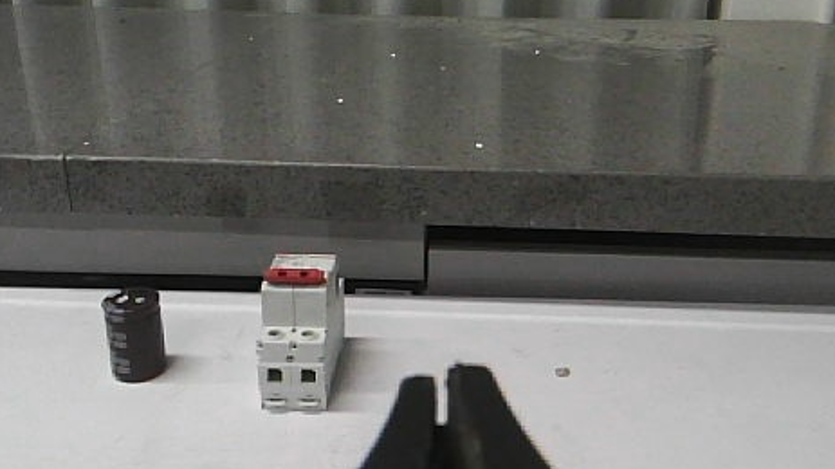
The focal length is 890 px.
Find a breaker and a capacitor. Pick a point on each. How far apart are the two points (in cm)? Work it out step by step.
Breaker: pixel (302, 298), depth ≈ 46.7 cm
Capacitor: pixel (132, 316), depth ≈ 48.3 cm
Offset across the image ≈ 9.5 cm
Depth offset = 48.3 - 46.7 = 1.6 cm
Straight-line distance = √(offset across the image² + depth offset²) = √(9.5² + 1.6²) = 9.6 cm
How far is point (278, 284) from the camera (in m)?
0.47
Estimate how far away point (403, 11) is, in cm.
113.9
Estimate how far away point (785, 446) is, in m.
0.45
